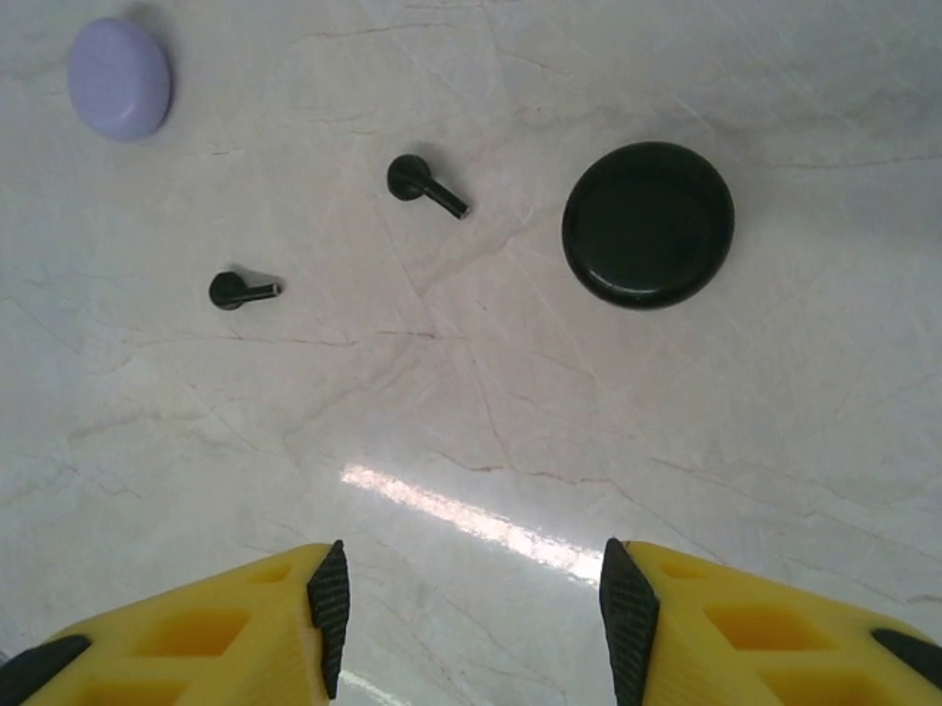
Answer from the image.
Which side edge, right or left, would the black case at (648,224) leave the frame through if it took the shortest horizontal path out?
Right.
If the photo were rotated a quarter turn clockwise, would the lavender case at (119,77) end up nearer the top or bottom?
Top.
